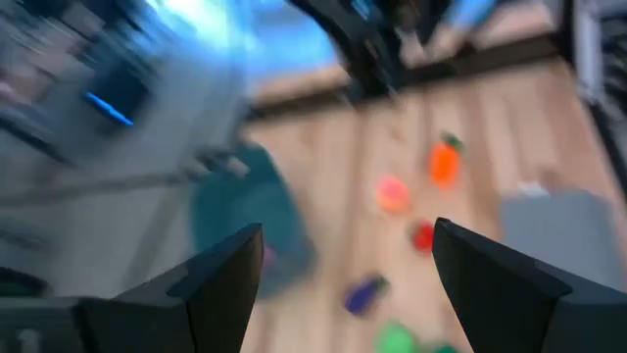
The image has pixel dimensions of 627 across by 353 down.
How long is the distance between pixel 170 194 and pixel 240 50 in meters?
1.633

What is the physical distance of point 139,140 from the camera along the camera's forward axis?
2987 millimetres

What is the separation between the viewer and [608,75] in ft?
1.669

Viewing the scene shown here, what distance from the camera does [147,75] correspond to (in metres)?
3.688

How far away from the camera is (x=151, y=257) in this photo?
2021mm

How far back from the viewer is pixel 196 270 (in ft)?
0.232

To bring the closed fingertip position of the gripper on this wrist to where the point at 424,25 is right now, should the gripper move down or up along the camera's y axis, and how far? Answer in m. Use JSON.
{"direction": "up", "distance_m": 0.220}

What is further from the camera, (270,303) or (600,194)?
(270,303)

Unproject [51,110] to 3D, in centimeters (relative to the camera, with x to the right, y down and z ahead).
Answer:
(-267.0, -70.0, 316.2)

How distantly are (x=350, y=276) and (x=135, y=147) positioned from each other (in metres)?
3.019

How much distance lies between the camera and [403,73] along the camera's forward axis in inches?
27.15

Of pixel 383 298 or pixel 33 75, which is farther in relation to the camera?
pixel 33 75

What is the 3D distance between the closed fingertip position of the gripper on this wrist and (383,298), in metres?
0.409

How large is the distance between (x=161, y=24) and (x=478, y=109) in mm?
4290

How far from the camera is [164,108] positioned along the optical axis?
3152mm

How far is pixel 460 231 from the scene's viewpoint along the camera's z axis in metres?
0.094

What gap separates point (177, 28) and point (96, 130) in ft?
5.274

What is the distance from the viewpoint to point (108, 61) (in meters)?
3.289

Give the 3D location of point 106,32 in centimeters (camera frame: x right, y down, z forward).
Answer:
(-226.3, -158.1, 338.0)

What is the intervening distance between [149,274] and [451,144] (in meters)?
1.996

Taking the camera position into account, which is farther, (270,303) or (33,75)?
(33,75)

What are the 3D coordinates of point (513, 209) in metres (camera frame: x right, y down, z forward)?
(0.284, 0.042, 0.454)

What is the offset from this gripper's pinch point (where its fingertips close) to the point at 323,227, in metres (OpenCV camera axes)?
(0.003, 0.069, 0.476)

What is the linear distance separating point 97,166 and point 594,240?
11.981 ft

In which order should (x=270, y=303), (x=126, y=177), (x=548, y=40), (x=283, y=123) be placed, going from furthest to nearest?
(x=126, y=177) → (x=283, y=123) → (x=548, y=40) → (x=270, y=303)

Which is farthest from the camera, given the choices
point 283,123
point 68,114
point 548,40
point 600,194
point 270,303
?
point 68,114

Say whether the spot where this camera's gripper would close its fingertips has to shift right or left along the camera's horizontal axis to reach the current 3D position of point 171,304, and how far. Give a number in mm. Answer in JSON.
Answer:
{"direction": "left", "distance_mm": 36}
